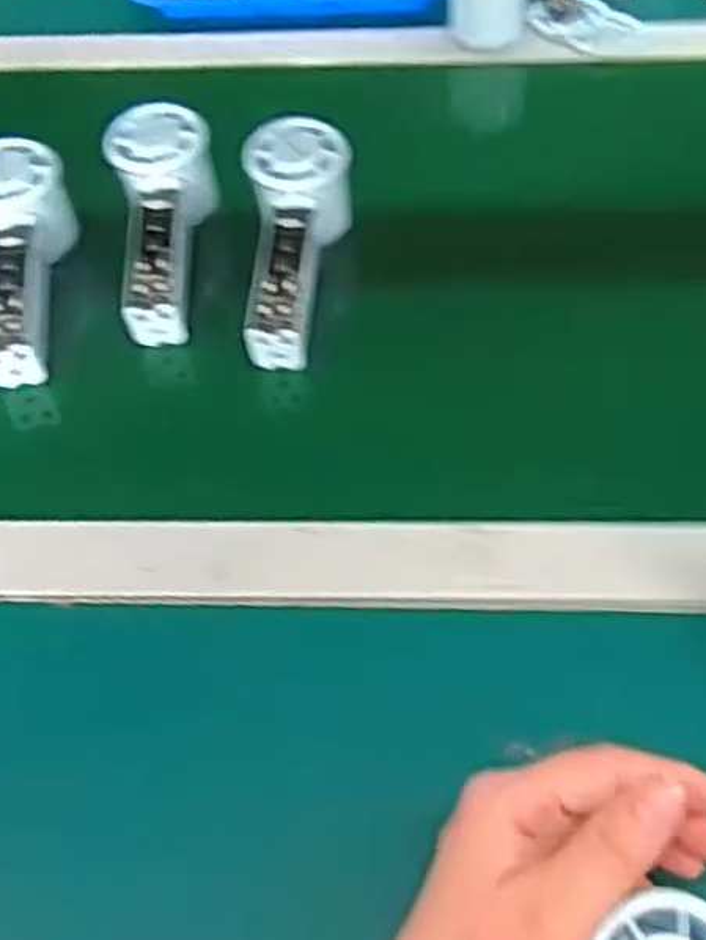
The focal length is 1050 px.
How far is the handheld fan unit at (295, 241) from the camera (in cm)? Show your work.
Opposite edges: (296, 116), (296, 371)
Physical span: about 14.5 cm
Apparent span = 371 - 116 = 255 px
Depth = focal length * physical span / apparent span = 1050 * 14.5 / 255 = 59.7 cm
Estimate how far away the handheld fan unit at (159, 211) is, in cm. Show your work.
Opposite edges: (151, 103), (181, 345)
Physical span: about 14.5 cm
Apparent span = sqrt((181 - 151)^2 + (345 - 103)^2) = 244 px
Depth = focal length * physical span / apparent span = 1050 * 14.5 / 244 = 62.4 cm
